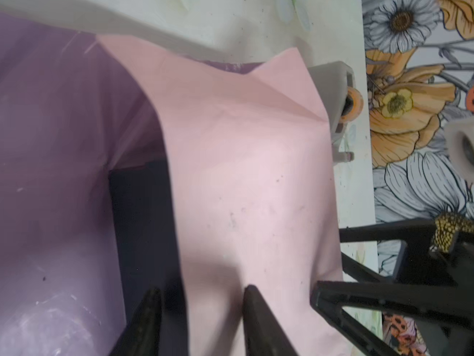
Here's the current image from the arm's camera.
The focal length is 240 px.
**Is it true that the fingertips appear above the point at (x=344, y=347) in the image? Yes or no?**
yes

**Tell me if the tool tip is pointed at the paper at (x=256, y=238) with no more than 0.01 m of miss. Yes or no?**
no

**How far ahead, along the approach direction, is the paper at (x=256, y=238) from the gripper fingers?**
about 1.7 cm

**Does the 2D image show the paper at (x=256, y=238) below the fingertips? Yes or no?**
no

